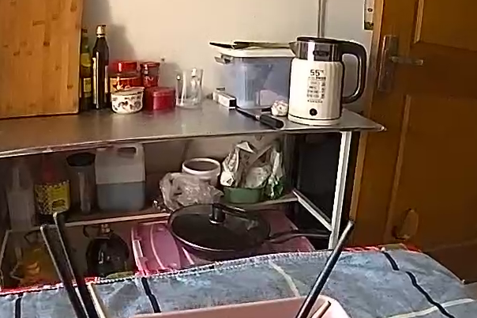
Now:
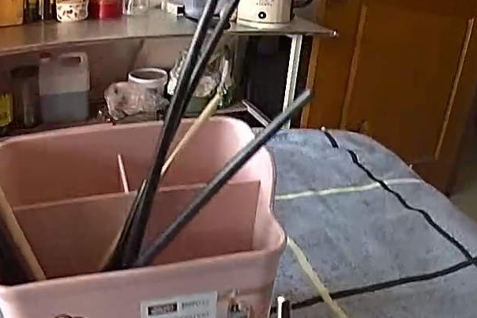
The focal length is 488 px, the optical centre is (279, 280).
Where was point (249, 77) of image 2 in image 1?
[299, 167]
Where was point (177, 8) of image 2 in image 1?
[229, 101]
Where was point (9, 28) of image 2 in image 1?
[65, 117]
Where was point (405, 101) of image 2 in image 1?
[449, 187]
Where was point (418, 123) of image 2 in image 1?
[461, 207]
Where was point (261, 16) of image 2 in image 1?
[312, 113]
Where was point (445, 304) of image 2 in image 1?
out of view
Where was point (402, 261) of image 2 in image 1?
out of view
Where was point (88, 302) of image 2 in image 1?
out of view
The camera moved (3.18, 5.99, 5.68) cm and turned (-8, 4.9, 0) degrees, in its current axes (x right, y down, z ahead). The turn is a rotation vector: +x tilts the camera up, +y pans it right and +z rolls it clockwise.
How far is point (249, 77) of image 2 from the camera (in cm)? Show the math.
Same point in image 1: (299, 167)
Lens distortion: too large to triangulate
Depth by eye ≈ 155.3 cm
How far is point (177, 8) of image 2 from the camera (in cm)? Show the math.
Same point in image 1: (229, 101)
Lens distortion: too large to triangulate
Depth by eye ≈ 126.5 cm
